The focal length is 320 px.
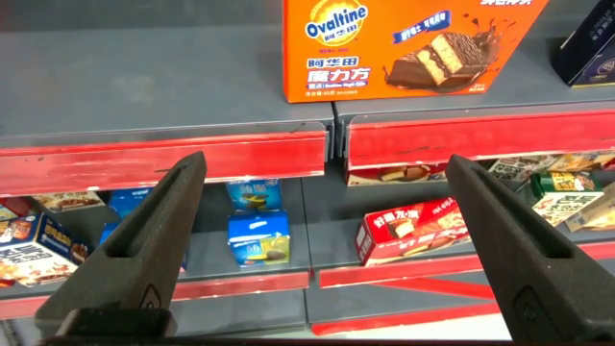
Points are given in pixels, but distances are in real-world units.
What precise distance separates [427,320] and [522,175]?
624 millimetres

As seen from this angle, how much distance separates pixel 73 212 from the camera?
653 millimetres

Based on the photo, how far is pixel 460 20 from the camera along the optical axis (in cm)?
21.8

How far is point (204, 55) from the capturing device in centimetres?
30.2

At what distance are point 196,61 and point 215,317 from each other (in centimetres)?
76.8

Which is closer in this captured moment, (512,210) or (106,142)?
(512,210)

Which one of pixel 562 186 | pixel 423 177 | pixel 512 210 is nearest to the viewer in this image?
pixel 512 210

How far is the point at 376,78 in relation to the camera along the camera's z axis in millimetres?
253

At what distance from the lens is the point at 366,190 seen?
736mm

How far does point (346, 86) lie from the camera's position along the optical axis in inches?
10.10

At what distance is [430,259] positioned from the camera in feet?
2.174

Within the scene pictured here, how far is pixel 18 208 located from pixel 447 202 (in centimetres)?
77.8

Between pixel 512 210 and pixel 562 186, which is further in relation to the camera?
pixel 562 186

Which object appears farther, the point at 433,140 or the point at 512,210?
the point at 433,140

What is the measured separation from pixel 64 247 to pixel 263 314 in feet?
1.817

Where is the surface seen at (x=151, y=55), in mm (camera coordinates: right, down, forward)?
(-149, -112, 301)

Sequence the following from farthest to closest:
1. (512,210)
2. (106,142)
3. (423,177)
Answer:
(423,177), (106,142), (512,210)

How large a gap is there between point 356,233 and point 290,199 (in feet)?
0.539

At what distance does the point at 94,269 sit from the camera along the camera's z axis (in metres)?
0.071

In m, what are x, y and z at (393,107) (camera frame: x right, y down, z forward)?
(0.074, -0.055, 0.267)

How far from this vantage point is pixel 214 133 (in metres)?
0.257

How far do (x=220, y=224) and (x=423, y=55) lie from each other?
55.1cm

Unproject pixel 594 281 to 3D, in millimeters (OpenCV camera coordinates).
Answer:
(65, 25, 71)
